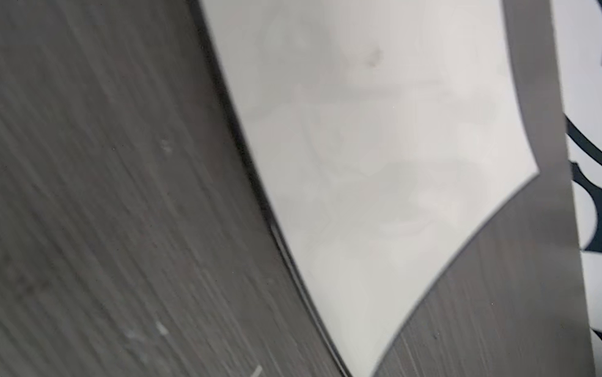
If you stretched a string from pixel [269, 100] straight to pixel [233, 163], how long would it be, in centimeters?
2.9 centimeters

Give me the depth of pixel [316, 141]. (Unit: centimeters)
18.3 centimeters

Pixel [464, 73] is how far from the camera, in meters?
0.246 meters

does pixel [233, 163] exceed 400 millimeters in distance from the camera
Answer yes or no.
no

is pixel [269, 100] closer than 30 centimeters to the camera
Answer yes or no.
yes

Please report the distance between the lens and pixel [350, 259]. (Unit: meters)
0.195 meters

